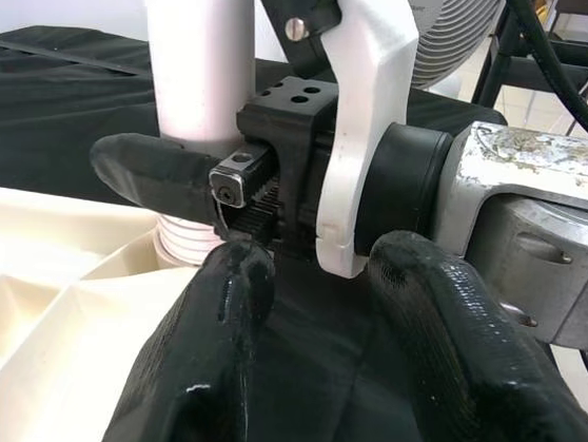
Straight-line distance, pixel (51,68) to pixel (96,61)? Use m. I get 0.050 metres.
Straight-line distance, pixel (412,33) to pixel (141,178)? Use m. I get 0.094 metres.
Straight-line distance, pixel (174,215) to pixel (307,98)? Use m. I get 0.059 metres.
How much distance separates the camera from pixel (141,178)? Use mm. It's roughly 143 millimetres from the lens.
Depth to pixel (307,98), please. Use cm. It's roughly 12.9 centimetres from the lens.
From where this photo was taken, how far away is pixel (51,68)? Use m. Roughly 0.478 metres from the viewpoint.
